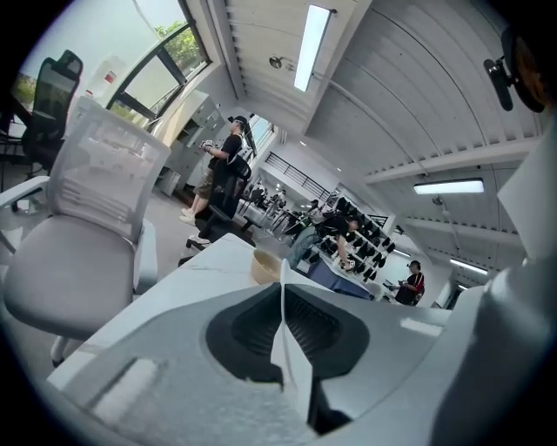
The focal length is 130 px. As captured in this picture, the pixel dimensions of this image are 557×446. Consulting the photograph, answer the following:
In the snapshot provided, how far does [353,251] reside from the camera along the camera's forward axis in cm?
270.2

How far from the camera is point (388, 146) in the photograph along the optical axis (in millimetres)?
1773

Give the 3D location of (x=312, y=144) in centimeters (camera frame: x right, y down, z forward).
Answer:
(78.6, -184.9, 292.6)

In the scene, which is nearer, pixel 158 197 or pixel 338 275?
pixel 338 275

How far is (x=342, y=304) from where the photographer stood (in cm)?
7.1

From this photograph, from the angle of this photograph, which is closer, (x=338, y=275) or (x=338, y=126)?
(x=338, y=275)

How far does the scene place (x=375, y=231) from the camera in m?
2.62

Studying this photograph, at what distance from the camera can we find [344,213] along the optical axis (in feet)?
8.34

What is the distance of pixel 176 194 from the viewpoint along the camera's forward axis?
7.090 feet

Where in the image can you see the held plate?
(283, 292)

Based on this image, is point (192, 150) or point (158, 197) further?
point (192, 150)

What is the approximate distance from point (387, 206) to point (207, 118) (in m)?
4.76

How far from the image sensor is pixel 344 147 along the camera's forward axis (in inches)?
102.68

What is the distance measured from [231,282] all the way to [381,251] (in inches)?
142.78

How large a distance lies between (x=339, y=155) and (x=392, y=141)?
1.42 meters

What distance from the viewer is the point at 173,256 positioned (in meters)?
1.04

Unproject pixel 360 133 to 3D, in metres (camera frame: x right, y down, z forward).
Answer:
(1.472, -1.583, 1.953)

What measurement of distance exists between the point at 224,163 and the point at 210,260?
108.4 cm
